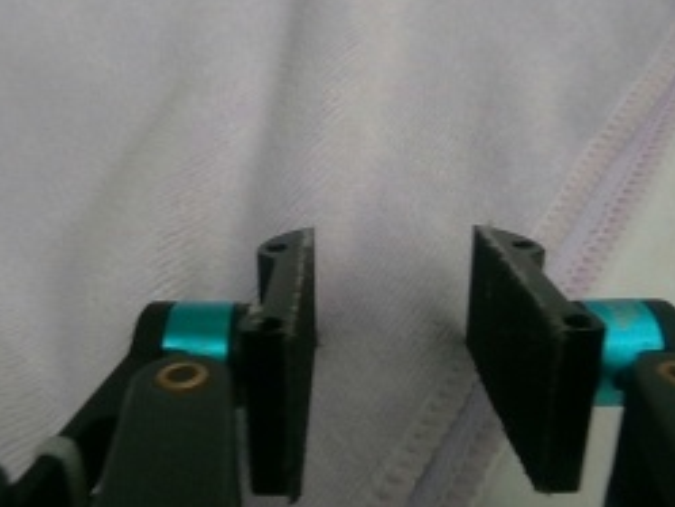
Work out how far the towel seen at 31,107 is from the camera's viewpoint. In m, please. The depth is 0.145 meters.
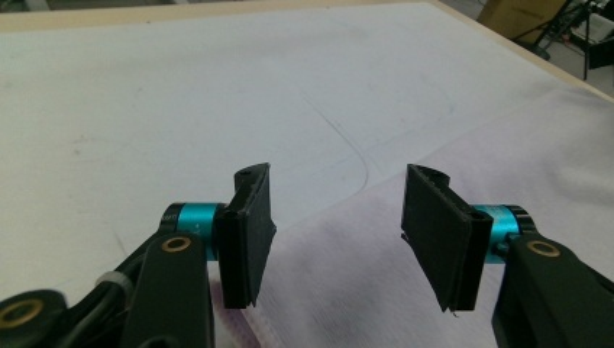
Work out how far the towel seen at 451,166 is from the camera's viewpoint. In m, please. The depth is 0.221 meters.
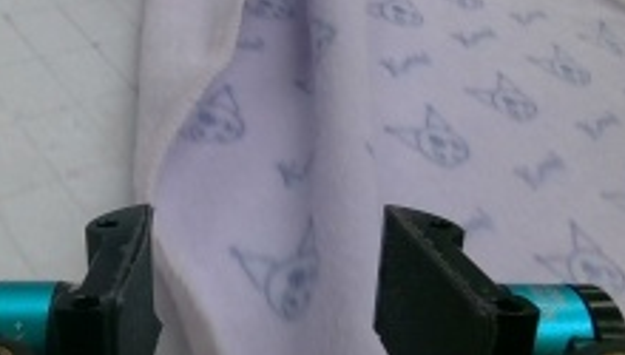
Work out how far the cloth seen at 458,100 is from the camera's viewpoint. In m, please. The depth is 0.249 meters.
